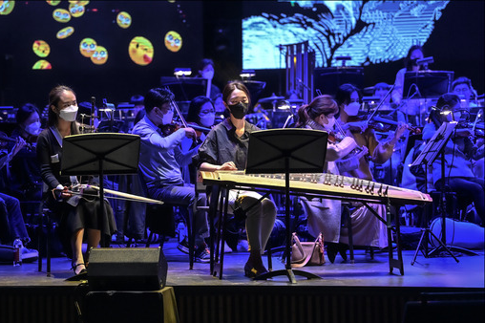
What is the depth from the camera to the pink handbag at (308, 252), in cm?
922.6
